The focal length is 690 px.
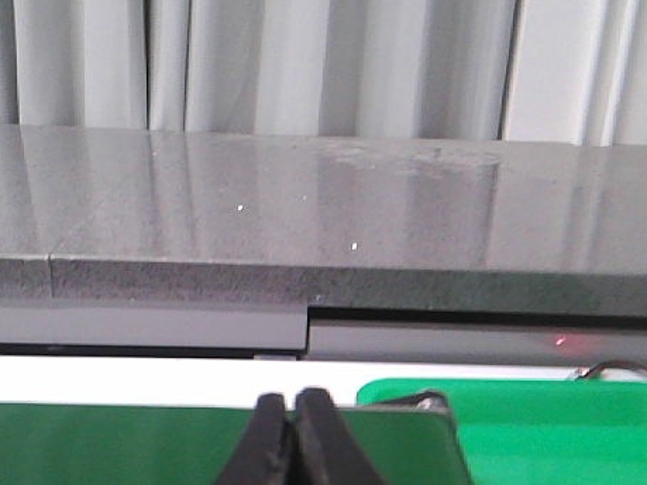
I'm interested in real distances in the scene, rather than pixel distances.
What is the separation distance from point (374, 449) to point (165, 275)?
10.75 inches

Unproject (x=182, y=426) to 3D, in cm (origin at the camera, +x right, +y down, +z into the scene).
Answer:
(-8.2, 10.7, 40.1)

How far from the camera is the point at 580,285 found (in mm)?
611

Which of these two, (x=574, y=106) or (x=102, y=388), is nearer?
(x=102, y=388)

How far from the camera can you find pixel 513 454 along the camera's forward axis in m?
0.51

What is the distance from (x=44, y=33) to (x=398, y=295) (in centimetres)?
80.4

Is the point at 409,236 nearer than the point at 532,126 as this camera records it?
Yes

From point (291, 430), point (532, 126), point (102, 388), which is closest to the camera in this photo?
point (291, 430)

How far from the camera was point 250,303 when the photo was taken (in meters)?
0.61

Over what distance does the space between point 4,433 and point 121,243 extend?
26.0cm

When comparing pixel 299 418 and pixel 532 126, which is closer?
pixel 299 418

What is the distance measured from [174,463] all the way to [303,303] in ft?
0.84

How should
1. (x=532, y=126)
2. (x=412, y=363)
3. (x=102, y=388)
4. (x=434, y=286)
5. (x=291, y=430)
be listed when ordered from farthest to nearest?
(x=532, y=126) → (x=412, y=363) → (x=434, y=286) → (x=102, y=388) → (x=291, y=430)

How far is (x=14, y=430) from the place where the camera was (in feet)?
1.26

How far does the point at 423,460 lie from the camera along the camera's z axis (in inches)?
15.15

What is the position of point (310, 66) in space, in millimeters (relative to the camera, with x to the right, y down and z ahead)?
(-21, -281, 1121)

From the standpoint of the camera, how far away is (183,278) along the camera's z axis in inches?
23.36

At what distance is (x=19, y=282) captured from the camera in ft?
1.91

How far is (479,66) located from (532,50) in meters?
0.08

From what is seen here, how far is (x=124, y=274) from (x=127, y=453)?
240mm

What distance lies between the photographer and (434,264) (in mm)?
610

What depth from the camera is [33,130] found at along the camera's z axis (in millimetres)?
1098

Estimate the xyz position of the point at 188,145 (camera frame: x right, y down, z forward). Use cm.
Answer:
(-20.5, -14.6, 104.7)
